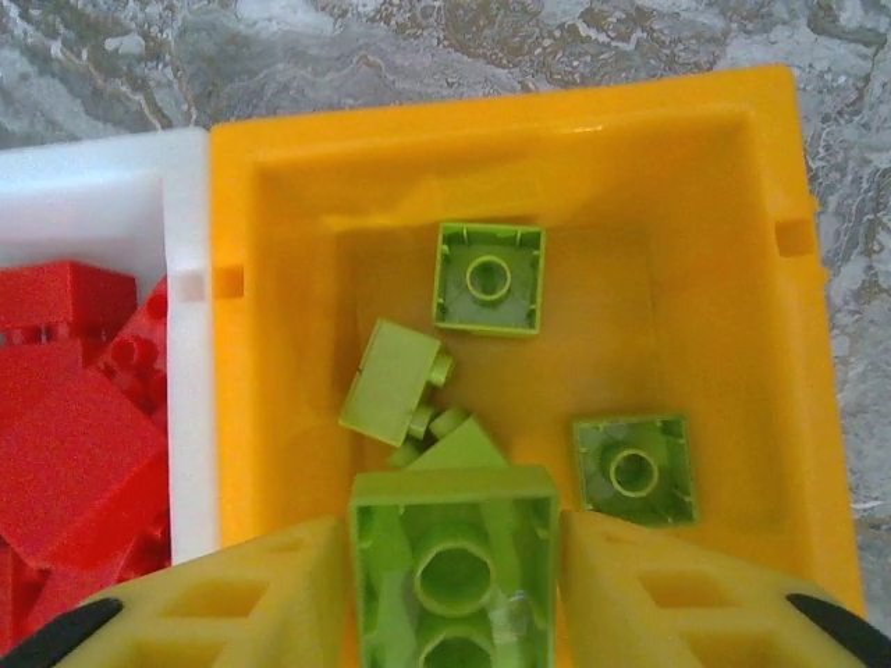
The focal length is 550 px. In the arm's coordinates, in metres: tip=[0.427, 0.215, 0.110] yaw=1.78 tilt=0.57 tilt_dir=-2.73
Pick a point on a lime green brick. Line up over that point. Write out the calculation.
Lime green brick: at (453, 557)
Spot straight below the gripper: (453, 540)
Gap right in the image ≈ -0.001 m
Gap up in the image ≈ -0.003 m
Image right, in the arm's axes = (cos(yaw), sin(yaw)) = (cos(1.78), sin(1.78)) = (-0.208, 0.978)
Image up, in the arm's axes = (-sin(yaw), cos(yaw)) = (-0.978, -0.208)
Move = gap right × image right + gap up × image up = -0.001 × (-0.208, 0.978) + (-0.003) × (-0.978, -0.208) = (0.003, 0.000) m
Target = tip + move = (0.427, 0.215) + (0.003, 0.000) = (0.430, 0.215) m
Length of the move = √(0.003² + 0.000²) = 0.003 m
Lined up to begin with (within 0.02 m)? 0.003 < 0.02, so yes
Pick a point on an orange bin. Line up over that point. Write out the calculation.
Orange bin: at (487, 132)
Spot straight below the gripper: (453, 540)
Gap right in the image ≈ 0.007 m
Gap up in the image ≈ 0.077 m
Image right, in the arm's axes = (cos(yaw), sin(yaw)) = (cos(1.78), sin(1.78)) = (-0.208, 0.978)
Image up, in the arm's axes = (-sin(yaw), cos(yaw)) = (-0.978, -0.208)
Move = gap right × image right + gap up × image up = 0.007 × (-0.208, 0.978) + 0.077 × (-0.978, -0.208) = (-0.077, -0.009) m
Target = tip + move = (0.427, 0.215) + (-0.077, -0.009) = (0.350, 0.206) m
Length of the move = √((-0.077)² + (-0.009)²) = 0.078 m
Lined up to begin with (within 0.02 m)? 0.078 ≥ 0.02, so no
